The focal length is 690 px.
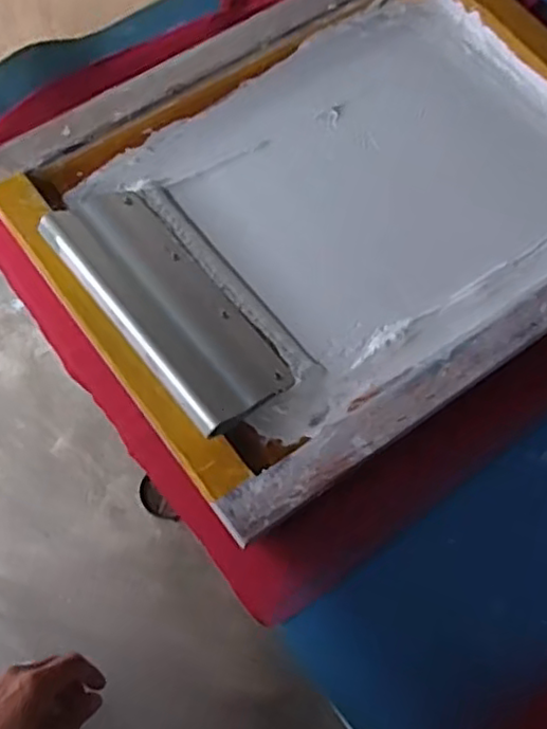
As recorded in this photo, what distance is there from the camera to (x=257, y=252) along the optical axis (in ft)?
2.34

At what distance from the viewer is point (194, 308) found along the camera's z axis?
0.63m

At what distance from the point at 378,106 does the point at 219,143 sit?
180mm

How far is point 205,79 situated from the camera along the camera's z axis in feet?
2.54

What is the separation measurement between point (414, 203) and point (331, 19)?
241 mm

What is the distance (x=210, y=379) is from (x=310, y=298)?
15.9cm

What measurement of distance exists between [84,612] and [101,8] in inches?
43.94

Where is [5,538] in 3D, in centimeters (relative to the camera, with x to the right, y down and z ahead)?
(-58.7, 38.4, 143.1)

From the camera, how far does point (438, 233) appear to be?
746 millimetres

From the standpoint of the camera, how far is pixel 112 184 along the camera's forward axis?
0.73 metres

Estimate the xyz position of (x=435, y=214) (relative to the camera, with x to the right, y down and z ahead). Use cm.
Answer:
(16.3, -14.8, 75.7)

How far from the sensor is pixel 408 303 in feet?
2.31

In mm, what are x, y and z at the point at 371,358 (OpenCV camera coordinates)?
(89, -1, 665)

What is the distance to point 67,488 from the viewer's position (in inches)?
59.00

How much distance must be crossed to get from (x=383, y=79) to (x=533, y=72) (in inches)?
6.71

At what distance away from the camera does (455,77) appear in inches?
32.61

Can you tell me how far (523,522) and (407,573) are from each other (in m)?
0.11

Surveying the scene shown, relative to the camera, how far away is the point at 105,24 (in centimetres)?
84.0
